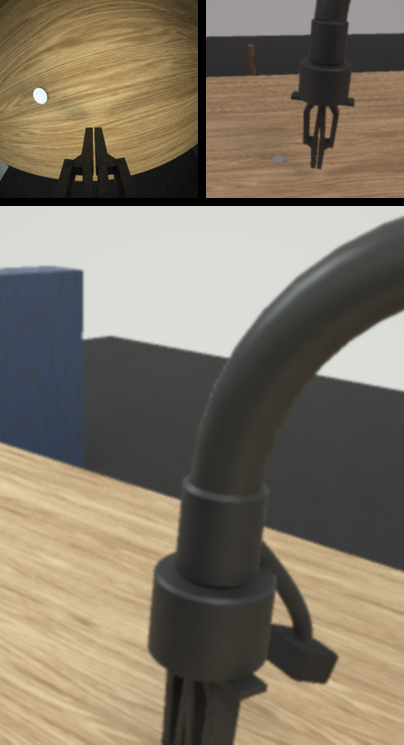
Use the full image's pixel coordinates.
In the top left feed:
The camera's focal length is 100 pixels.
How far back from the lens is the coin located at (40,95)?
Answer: Somewhere near 11.7 cm.
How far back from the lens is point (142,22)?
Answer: Somewhere near 8.5 cm.
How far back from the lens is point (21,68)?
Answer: Somewhere near 10.1 cm.
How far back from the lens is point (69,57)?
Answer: Somewhere near 10.2 cm.
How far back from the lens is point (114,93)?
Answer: Somewhere near 12.1 cm.
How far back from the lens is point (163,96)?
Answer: Somewhere near 12.4 cm.
